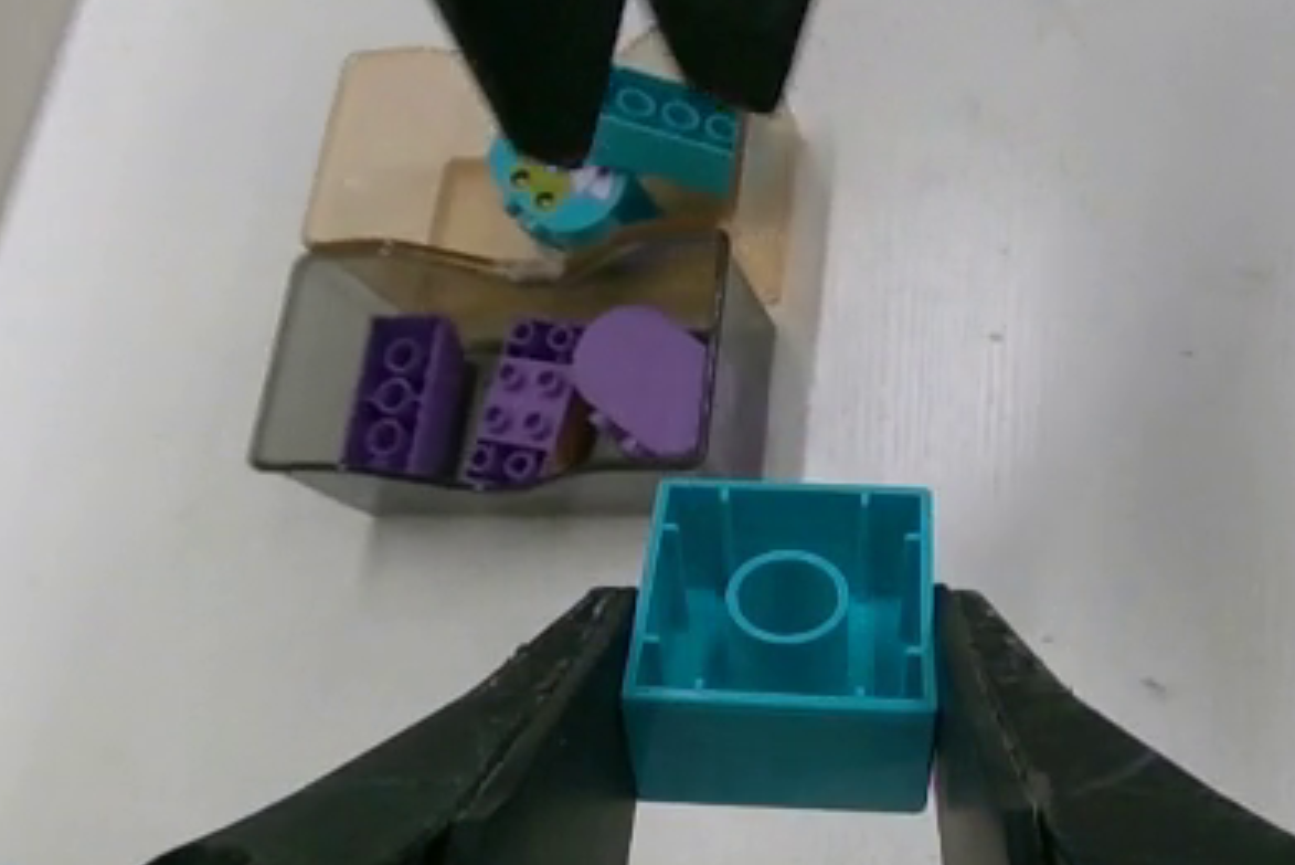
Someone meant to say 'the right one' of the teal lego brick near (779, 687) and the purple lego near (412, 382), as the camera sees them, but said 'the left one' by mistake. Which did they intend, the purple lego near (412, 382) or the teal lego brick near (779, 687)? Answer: The teal lego brick
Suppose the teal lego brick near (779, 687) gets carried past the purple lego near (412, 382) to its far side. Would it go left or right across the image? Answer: Left
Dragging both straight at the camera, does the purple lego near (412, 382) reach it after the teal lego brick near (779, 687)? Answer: Yes
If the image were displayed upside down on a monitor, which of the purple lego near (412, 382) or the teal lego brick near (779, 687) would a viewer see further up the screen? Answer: The teal lego brick
